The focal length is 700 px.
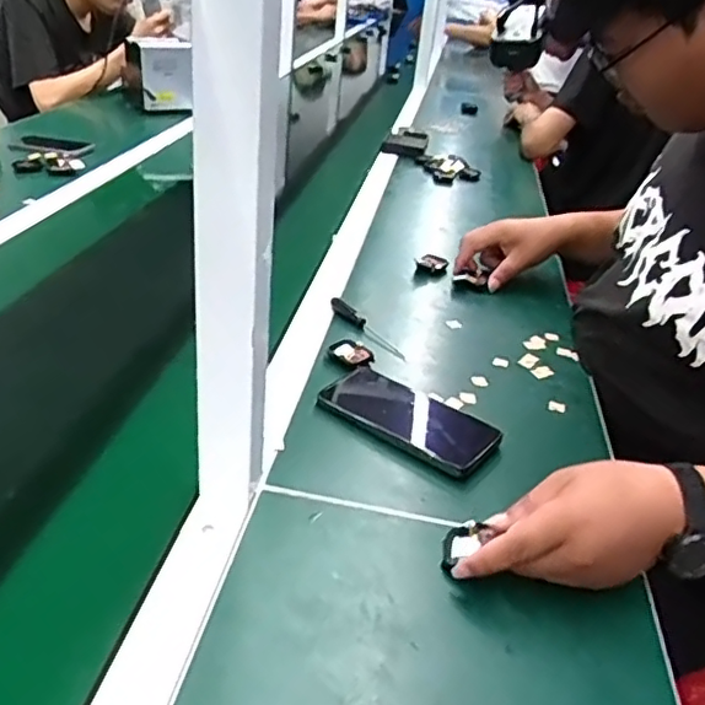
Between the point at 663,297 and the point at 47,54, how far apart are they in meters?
1.667

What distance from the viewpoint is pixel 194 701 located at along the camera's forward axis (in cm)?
40.3

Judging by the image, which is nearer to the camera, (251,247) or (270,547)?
(251,247)

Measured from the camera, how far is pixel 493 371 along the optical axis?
0.758 m

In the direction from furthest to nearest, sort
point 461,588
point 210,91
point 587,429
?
point 587,429 > point 461,588 > point 210,91

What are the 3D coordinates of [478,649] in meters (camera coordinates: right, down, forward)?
(0.081, 0.191, 0.450)

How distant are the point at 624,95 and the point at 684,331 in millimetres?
544

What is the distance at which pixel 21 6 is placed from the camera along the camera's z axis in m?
1.696

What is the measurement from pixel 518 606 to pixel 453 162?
3.557ft

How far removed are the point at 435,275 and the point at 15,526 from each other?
89.2cm

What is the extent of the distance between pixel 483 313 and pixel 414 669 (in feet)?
1.766

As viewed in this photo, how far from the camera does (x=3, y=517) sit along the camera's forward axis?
1.259 m

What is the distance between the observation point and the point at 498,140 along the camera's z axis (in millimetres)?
1927

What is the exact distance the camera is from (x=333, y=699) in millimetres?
412

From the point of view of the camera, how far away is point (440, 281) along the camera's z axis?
3.090 ft

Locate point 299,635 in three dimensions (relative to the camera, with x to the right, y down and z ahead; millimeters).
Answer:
(-34, 181, 447)

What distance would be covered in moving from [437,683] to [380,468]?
0.690 feet

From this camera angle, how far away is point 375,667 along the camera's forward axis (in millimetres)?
430

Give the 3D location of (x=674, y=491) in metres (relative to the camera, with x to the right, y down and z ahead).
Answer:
(0.222, 0.096, 0.480)

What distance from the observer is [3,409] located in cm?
123.7

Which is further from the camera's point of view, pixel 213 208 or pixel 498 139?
pixel 498 139

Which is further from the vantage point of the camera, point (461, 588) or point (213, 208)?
point (461, 588)

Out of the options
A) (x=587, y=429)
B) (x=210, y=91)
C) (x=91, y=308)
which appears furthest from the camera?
(x=91, y=308)
